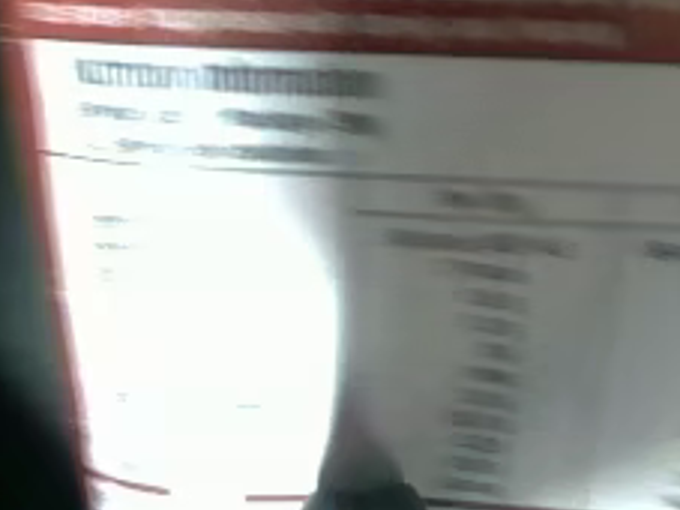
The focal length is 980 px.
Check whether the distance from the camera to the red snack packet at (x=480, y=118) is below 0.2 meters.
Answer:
yes
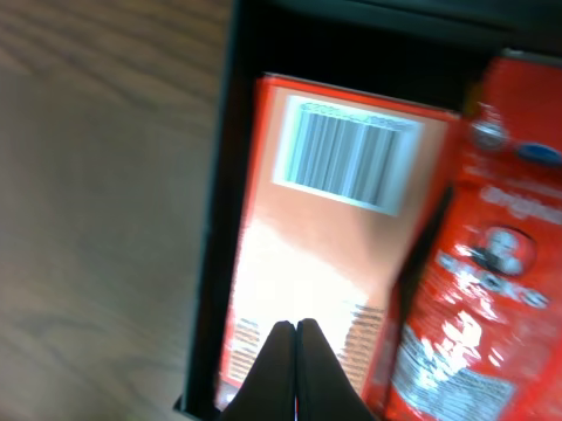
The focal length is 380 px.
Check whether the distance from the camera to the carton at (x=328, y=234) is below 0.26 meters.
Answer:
yes
